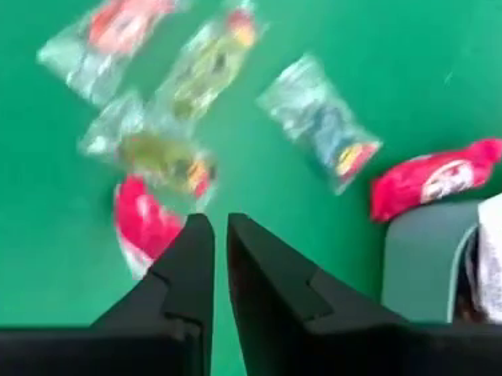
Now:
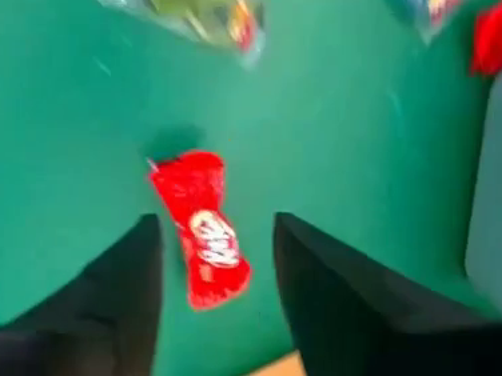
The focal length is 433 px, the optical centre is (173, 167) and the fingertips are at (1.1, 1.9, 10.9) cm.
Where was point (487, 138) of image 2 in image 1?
[386, 271]
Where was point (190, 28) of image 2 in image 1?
[156, 176]
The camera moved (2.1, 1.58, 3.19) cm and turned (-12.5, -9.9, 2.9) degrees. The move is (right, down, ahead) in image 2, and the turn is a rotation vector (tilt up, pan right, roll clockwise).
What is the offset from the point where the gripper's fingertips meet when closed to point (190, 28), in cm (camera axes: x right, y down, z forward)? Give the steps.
Same point in image 1: (156, 176)
Lens distortion: small
Corrected for the turn = (156, 176) rotated by (12.5, 9.9, -2.9) degrees = (230, 79)
Parallax in y = 79 − 28 = 51 px
Pixels from centre = 79 − 167 = -88 px
Depth = (focal length × move down − pixels from centre × move ahead) ÷ parallax = (433 × 1.58 − (-88) × 3.19) ÷ 51 = (684.14 − (-280.72)) ÷ 51 = 964.86 ÷ 51 = 18.9 cm
Right of the camera = (x − centre x) × depth ÷ focal length = (190 − 173) × 18.9 ÷ 433 = 0.7 cm
Down from the camera = (y − centre y) × depth ÷ focal length = (28 − 167) × 18.9 ÷ 433 = -6.1 cm
Offset = (right, down, depth) − fingertips = (0.7, -6.1, 18.9) − (1.1, 1.9, 10.9) = (-0.4, -8.0, 8.0) cm
If I closed now, would that point be between the fingertips? no
